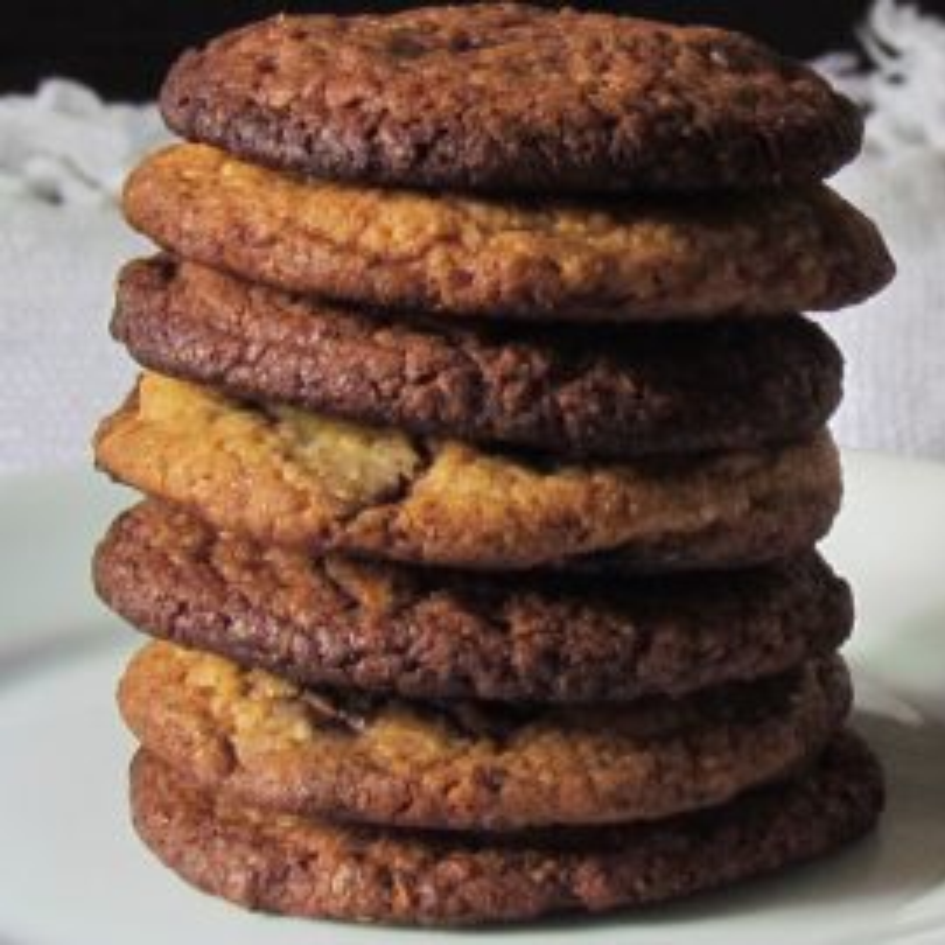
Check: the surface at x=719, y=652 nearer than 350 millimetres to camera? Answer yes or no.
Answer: No.
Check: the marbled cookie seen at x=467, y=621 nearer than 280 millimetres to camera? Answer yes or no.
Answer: No.
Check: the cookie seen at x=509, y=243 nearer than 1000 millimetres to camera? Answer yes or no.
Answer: Yes.
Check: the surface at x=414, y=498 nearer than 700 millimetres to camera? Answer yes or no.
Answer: Yes.
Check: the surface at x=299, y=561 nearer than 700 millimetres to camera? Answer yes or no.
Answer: Yes.
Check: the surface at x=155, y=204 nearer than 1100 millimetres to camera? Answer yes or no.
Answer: Yes.
